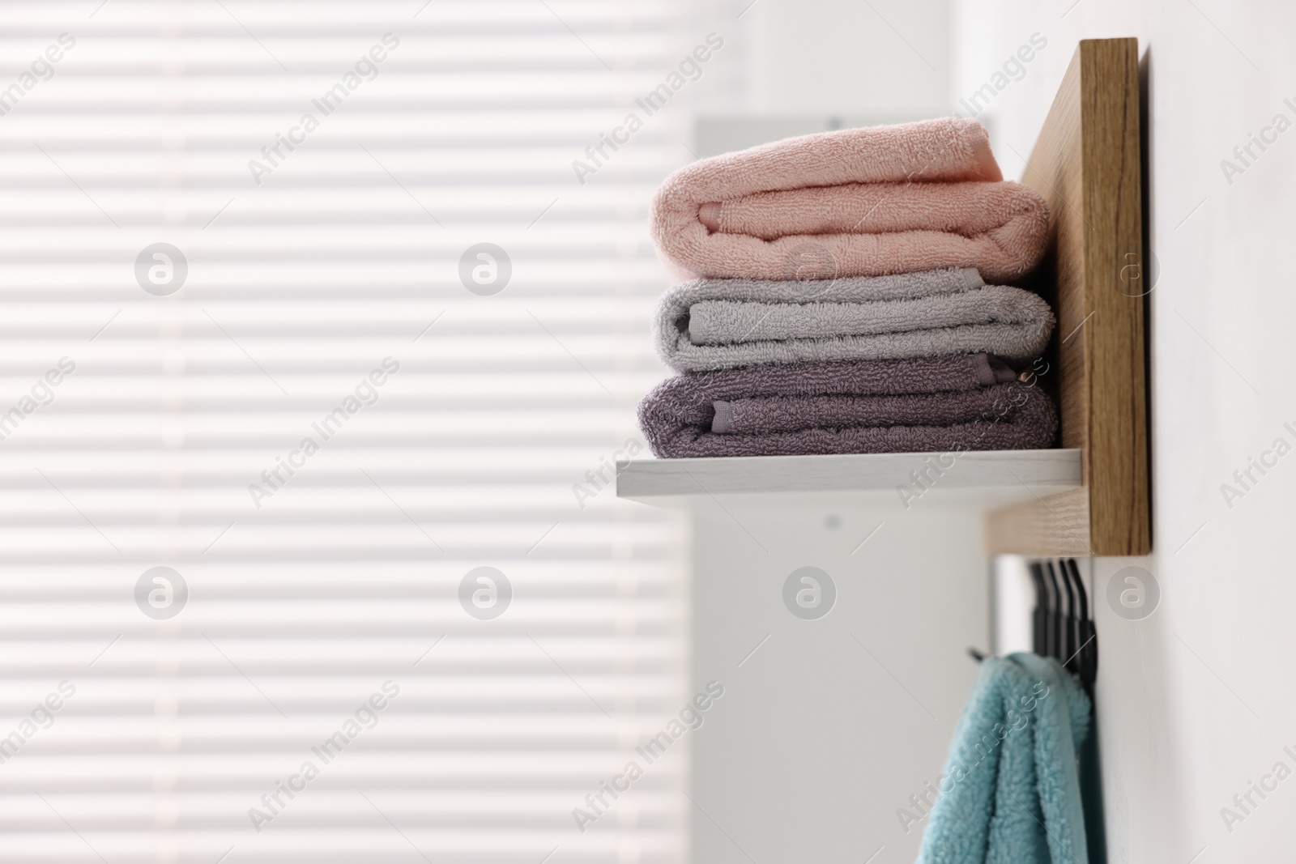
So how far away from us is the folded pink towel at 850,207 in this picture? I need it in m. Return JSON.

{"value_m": 0.588}

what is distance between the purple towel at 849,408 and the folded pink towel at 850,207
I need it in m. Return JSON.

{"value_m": 0.095}

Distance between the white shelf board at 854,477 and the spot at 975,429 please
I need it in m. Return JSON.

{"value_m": 0.066}

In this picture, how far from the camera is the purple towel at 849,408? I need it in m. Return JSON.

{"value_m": 0.578}

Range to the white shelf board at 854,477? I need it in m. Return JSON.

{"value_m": 0.549}

